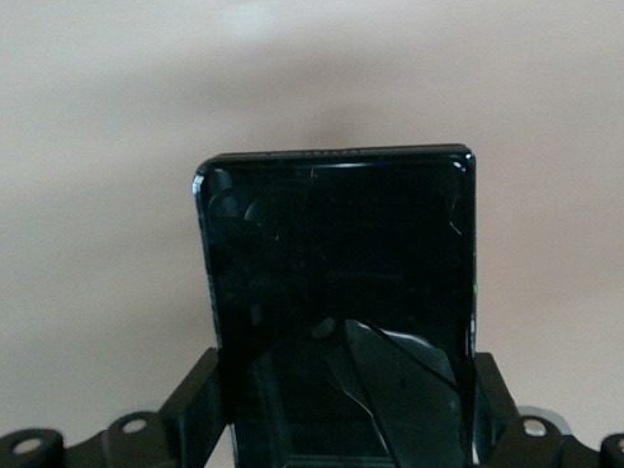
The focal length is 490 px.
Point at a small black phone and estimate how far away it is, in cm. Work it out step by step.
Pixel: (341, 250)
Opposite edges: (214, 317), (474, 312)
Apparent size = sqrt((474 - 214)**2 + (317 - 312)**2) = 260 px
Physical size ~ 7.0 cm
Distance from the camera = focal length * physical size / apparent size = 490 * 7.0 / 260 = 13.2 cm
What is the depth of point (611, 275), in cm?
33.8
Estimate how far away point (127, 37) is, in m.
0.240
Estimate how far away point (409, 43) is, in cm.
26.4
